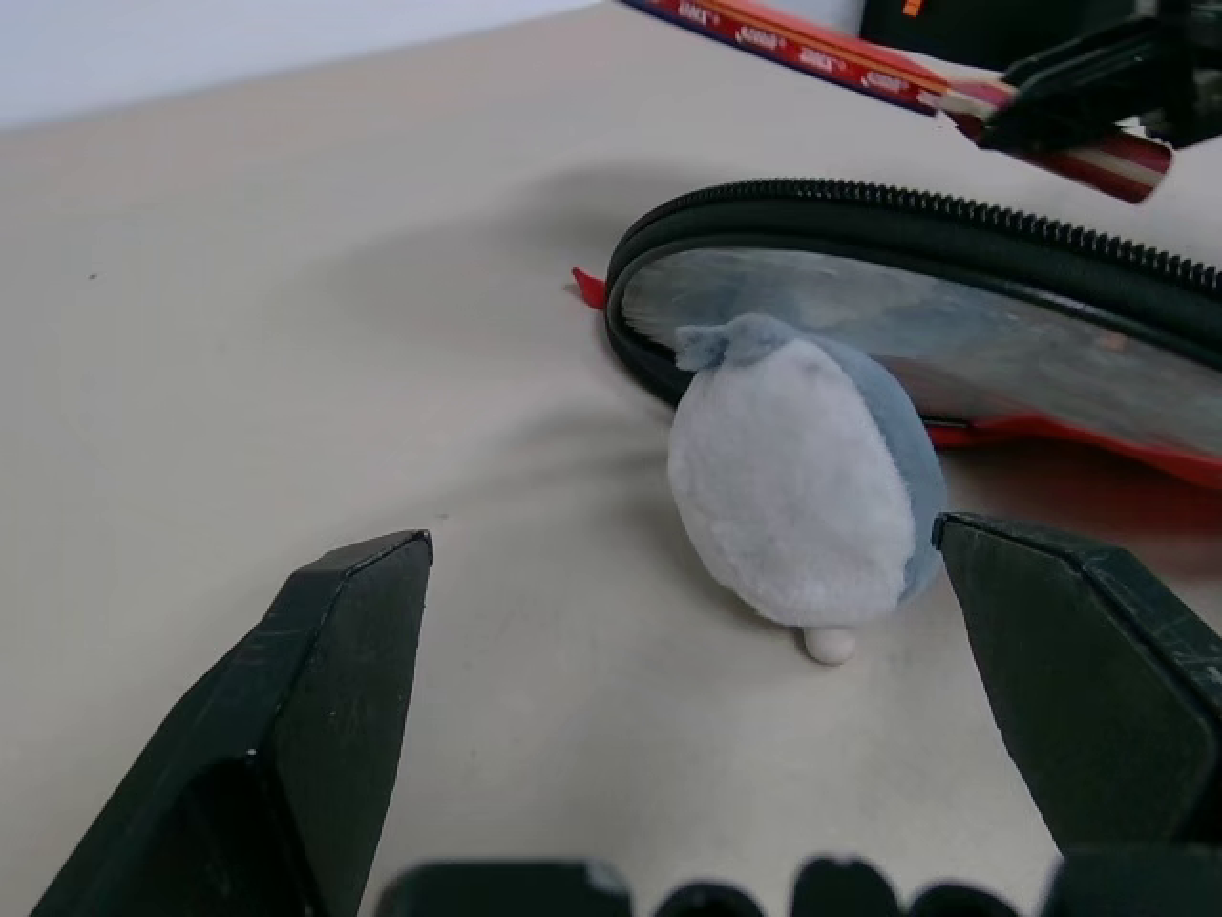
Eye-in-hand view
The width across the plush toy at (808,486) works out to 0.08 m.
